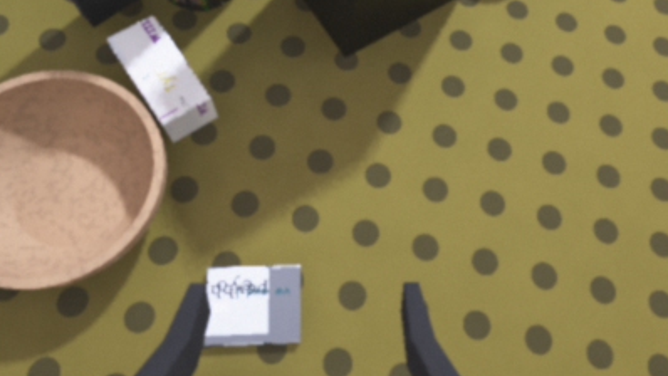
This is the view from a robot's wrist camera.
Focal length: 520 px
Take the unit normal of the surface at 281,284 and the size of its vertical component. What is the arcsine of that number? about 90°
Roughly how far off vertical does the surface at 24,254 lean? about 46°
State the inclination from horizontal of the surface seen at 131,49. about 0°
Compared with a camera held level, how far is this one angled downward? about 74°
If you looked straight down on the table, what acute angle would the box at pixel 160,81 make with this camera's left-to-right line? about 55°
